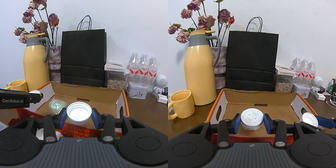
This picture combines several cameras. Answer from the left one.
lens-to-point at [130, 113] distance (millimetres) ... 344
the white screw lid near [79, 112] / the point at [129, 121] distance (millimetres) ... 74
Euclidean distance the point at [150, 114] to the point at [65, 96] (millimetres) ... 390
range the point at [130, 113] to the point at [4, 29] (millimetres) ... 1455
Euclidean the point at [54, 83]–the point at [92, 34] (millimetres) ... 312
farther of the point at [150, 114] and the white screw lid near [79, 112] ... point at [150, 114]
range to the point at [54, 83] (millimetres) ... 450
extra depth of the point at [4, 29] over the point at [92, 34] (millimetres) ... 314
